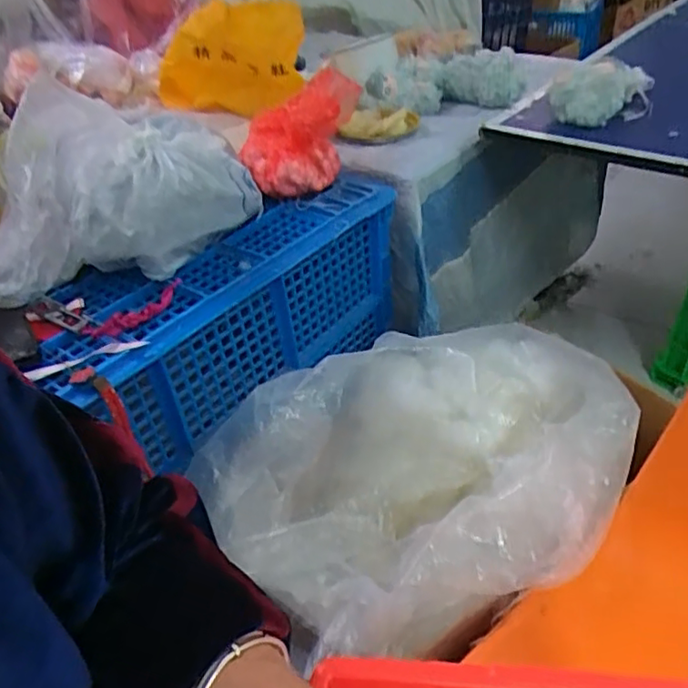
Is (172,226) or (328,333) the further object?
(328,333)

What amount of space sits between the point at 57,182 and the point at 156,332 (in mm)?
187

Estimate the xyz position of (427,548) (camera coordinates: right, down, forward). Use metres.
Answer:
(0.077, 0.188, 0.553)

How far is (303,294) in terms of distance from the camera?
2.265ft

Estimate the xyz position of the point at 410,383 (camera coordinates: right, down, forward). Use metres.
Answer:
(0.078, 0.046, 0.701)

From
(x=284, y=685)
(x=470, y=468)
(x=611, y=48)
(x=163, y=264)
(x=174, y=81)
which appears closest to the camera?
(x=284, y=685)

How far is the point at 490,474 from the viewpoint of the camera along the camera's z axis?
66.9 cm

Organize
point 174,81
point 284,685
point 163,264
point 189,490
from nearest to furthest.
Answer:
point 284,685, point 189,490, point 163,264, point 174,81

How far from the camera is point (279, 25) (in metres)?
0.741

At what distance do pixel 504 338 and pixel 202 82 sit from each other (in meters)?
0.559

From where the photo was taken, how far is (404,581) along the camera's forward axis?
1.733 ft

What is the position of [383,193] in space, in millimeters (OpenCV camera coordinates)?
(50, -189, 751)

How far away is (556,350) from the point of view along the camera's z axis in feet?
2.493

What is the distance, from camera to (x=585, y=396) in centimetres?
66.4

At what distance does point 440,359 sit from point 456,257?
267mm

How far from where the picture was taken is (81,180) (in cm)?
58.9

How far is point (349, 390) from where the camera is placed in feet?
2.322

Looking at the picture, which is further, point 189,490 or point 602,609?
point 602,609

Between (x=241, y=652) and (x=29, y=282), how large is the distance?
0.455 meters

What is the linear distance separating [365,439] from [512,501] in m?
0.196

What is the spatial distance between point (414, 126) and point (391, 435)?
1.451 ft

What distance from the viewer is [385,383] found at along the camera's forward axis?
705 millimetres

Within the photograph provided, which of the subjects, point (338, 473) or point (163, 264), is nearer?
point (163, 264)
